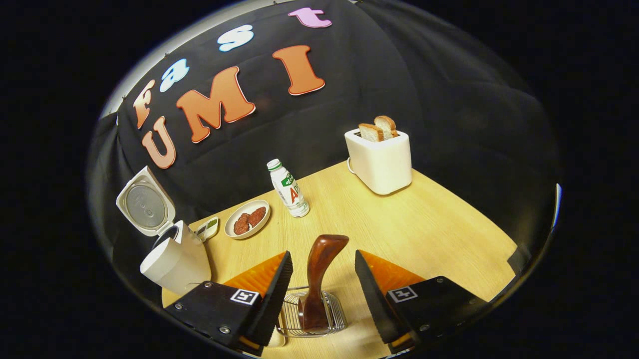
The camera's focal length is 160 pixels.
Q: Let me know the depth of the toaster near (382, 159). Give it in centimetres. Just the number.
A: 33.5
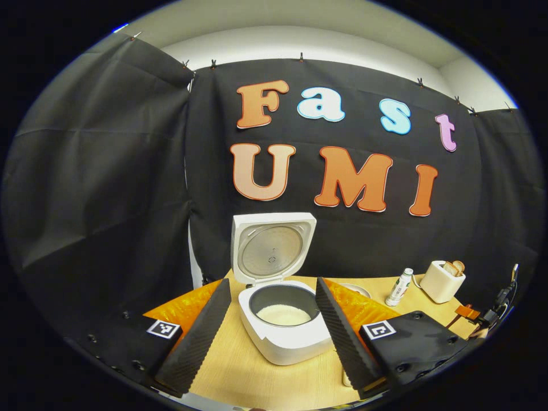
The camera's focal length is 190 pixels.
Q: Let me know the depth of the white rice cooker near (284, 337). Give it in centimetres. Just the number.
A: 29.9
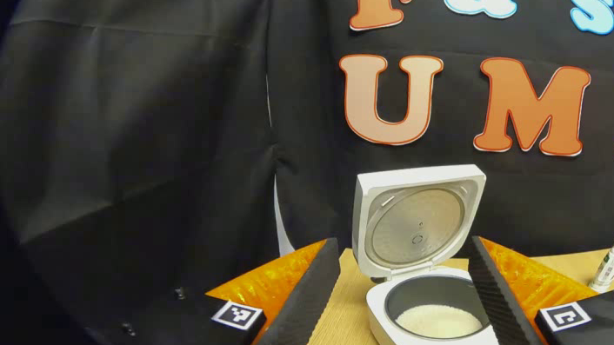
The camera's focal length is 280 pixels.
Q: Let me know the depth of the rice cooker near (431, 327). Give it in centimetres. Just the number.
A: 42.7
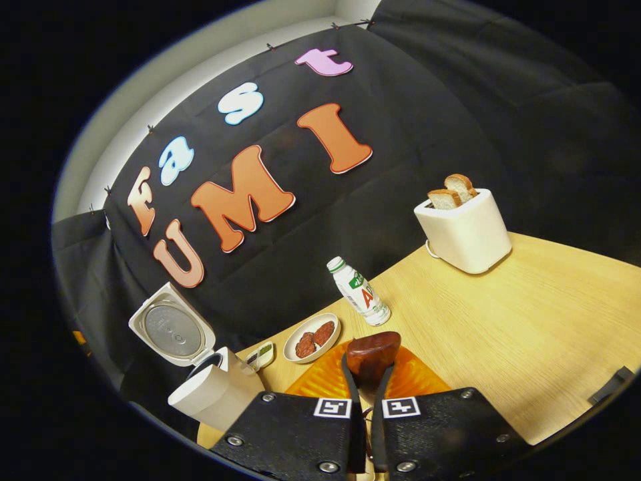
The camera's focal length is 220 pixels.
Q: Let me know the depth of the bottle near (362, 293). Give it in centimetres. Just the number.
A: 41.1
